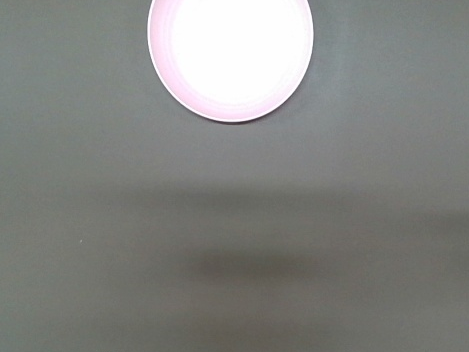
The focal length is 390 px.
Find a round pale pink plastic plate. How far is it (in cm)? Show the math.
Pixel: (230, 35)
Opposite edges: (149, 47), (311, 47)
Apparent size = 311 - 149 = 162 px
Real size ≈ 19.5 cm
Depth = focal length × real size / apparent size = 390 × 19.5 / 162 = 46.9 cm
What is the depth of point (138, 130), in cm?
51.1
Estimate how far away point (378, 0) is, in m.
0.470
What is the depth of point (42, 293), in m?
0.571
